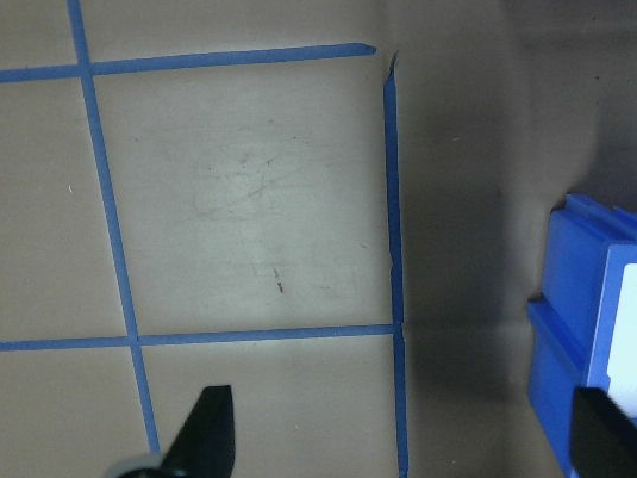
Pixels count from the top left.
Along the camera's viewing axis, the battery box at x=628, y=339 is 44 cm out.
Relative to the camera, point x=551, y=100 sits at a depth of 42 cm.
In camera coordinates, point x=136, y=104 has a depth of 45 cm.
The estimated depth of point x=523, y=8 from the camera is 40 cm.
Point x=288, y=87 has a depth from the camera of 43 cm.
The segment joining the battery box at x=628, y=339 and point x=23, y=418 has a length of 55 cm.
